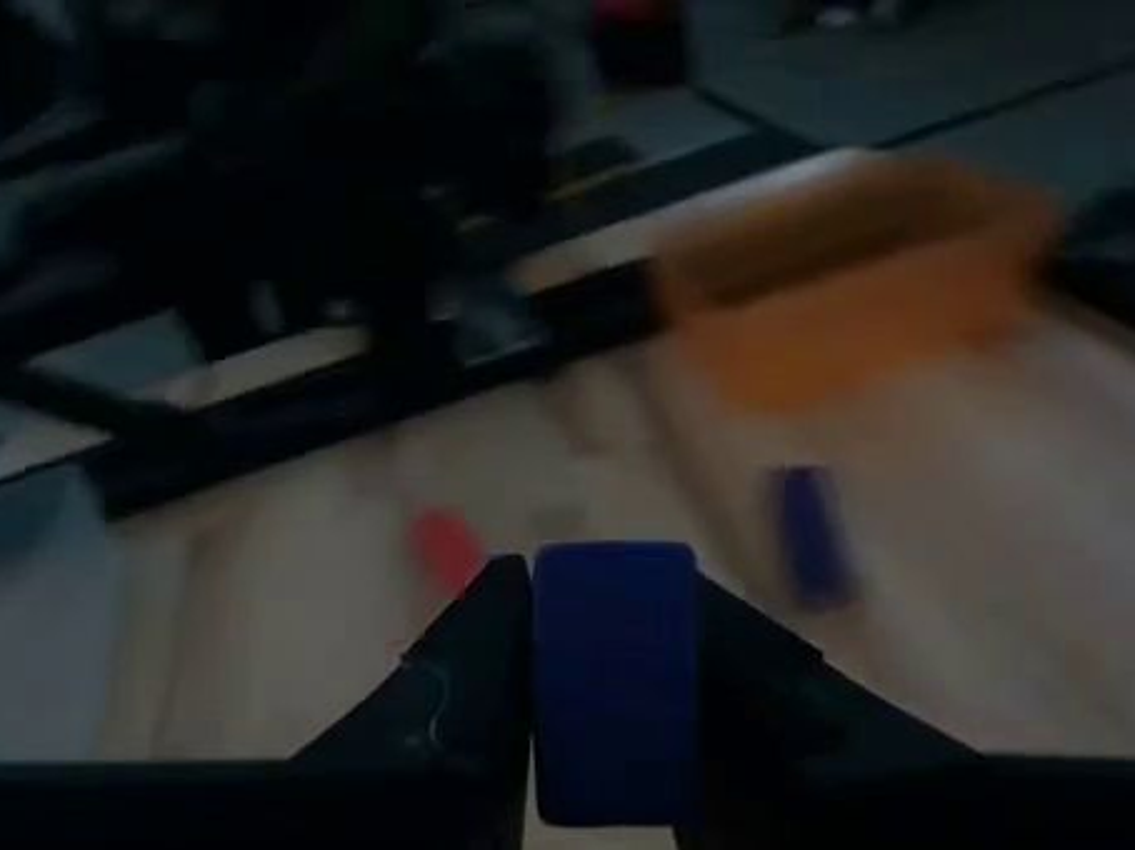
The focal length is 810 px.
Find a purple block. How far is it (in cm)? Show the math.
Position in the image: (616, 676)
Opposite edges: (616, 543), (616, 826)
Apparent span = 826 - 543 = 283 px
Actual span ~ 2.6 cm
Distance = focal length * actual span / apparent span = 810 * 2.6 / 283 = 7.4 cm
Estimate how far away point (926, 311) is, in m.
0.42
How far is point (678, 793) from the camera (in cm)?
7.3
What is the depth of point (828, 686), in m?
0.07
